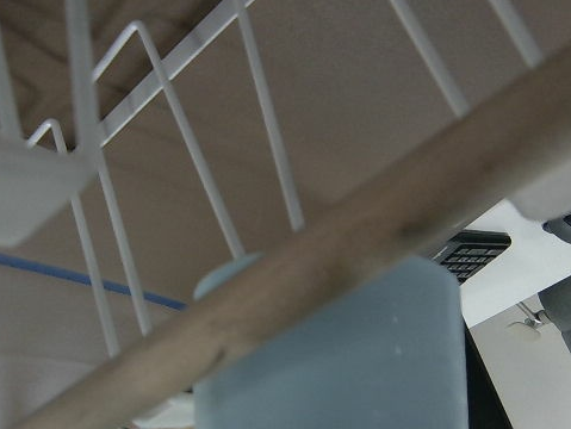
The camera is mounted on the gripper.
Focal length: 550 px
Checking: how far is the point at (385, 207) from my camera right now?
=> Its depth is about 8.1 cm.
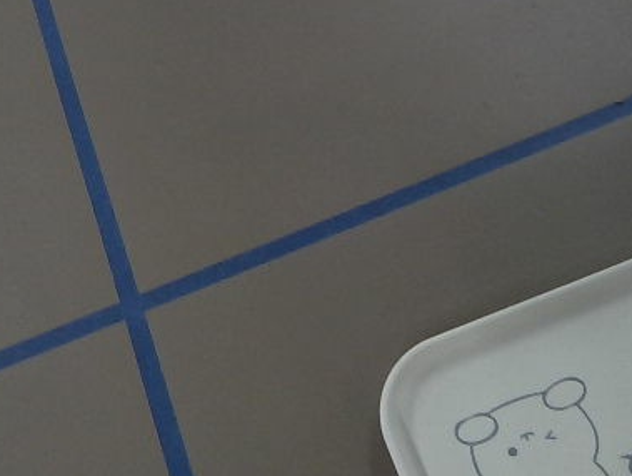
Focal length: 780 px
Checking: how far is the point at (310, 177) from my camera right now?
=> Its depth is about 39.7 cm.
